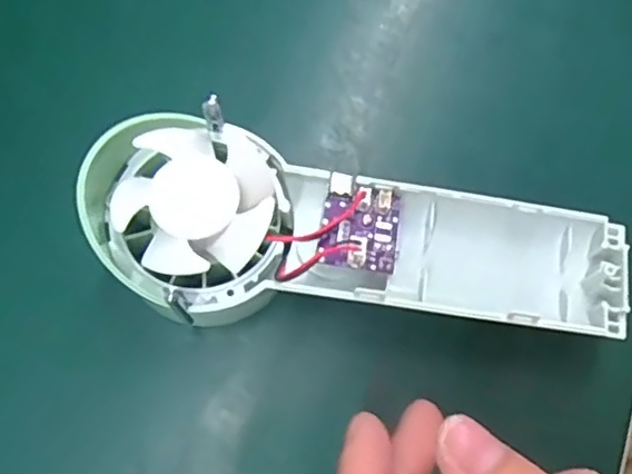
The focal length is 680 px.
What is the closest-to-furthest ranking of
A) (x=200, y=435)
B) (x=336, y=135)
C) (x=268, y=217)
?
(x=268, y=217) < (x=200, y=435) < (x=336, y=135)

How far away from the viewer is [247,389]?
231mm

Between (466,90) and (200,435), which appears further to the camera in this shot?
(466,90)

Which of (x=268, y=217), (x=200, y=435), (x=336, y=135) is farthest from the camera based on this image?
(x=336, y=135)

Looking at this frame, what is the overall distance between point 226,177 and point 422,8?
130 millimetres

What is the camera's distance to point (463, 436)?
0.178 meters

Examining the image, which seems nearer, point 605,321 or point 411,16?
point 605,321

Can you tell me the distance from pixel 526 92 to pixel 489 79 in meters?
0.016

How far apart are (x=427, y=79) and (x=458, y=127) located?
24mm

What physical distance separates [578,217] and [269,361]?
116mm

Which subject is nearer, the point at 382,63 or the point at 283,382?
the point at 283,382

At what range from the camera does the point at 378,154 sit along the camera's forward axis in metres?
0.260

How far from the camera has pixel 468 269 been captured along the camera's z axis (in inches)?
8.99

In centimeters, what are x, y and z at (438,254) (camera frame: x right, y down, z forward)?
(4.2, 0.6, 22.8)

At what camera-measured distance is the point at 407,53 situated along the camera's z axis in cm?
27.4

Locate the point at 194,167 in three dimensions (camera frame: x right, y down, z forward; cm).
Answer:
(-3.7, -2.1, 20.5)

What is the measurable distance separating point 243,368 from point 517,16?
0.183m

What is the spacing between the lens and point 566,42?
0.902 feet

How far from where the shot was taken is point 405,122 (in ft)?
0.867

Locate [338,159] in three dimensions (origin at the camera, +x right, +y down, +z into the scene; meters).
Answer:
(0.009, -0.030, 0.261)

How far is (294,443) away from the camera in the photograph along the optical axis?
0.751 feet

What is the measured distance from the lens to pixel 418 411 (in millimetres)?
213

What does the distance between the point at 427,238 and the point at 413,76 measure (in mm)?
78
